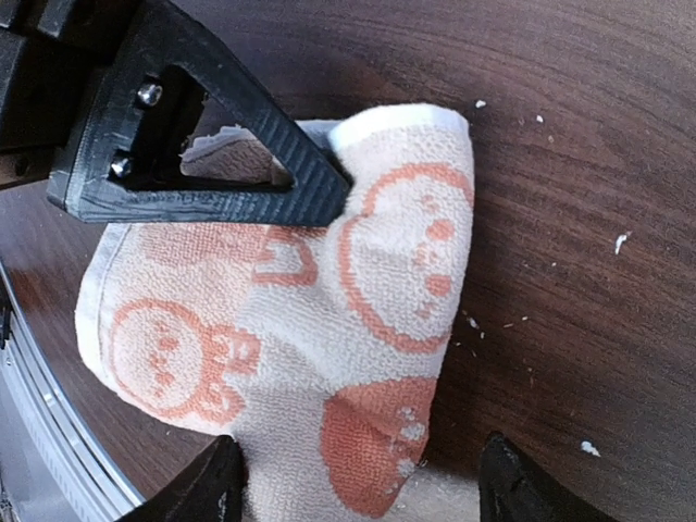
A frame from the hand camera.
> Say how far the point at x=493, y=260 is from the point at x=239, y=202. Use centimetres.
7.9 cm
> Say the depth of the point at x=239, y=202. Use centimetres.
9.9 cm
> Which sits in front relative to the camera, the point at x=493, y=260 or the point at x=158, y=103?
the point at x=158, y=103
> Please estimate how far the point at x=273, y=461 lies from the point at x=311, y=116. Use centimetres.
12.6 cm
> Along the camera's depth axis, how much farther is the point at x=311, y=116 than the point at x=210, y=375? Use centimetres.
2.3 cm
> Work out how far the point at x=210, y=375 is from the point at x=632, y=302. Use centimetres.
14.5 cm
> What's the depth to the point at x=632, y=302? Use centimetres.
9.3 cm
